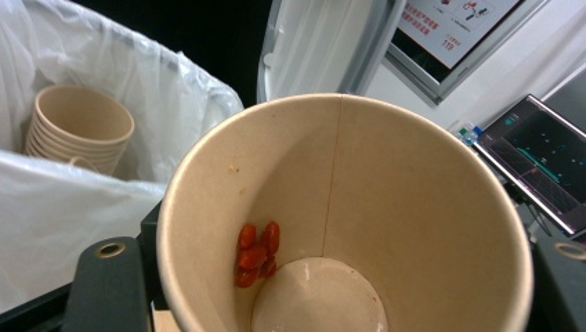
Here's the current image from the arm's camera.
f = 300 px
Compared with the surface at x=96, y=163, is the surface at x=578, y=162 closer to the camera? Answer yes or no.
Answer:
no
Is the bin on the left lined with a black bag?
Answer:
No, the liner in that bin is whitish and translucent.
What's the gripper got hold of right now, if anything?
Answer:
It appears to be holding a beige paper cup with a few small red items inside.
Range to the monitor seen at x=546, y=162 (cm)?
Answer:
142.2 centimetres.
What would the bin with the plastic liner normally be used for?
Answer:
collecting trash
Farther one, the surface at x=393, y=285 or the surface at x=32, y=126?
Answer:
It would be the surface at x=32, y=126.
